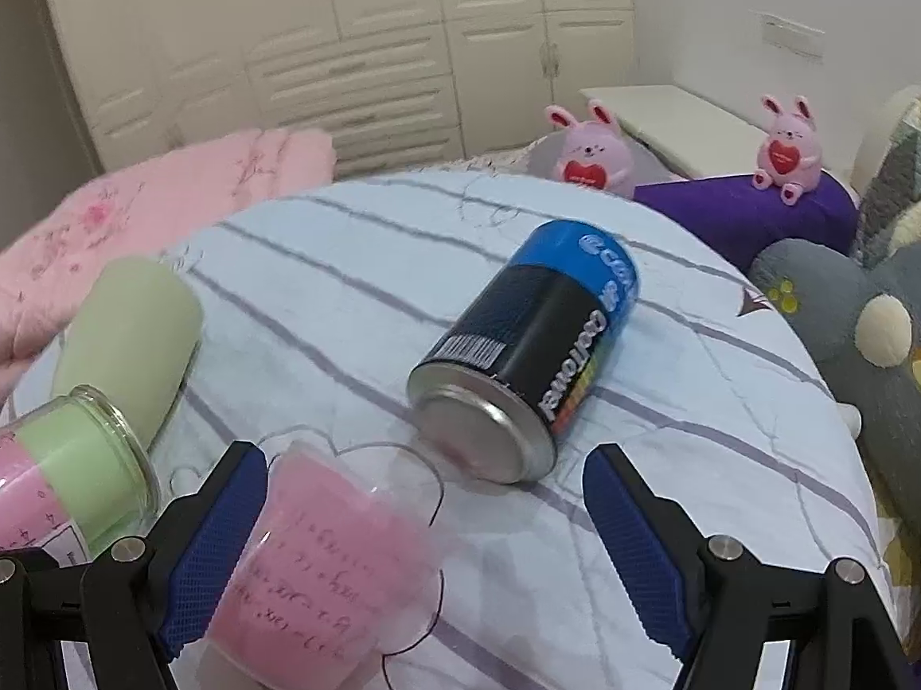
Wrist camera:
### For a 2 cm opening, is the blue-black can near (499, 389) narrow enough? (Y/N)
N

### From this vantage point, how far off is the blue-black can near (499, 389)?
6.3 in

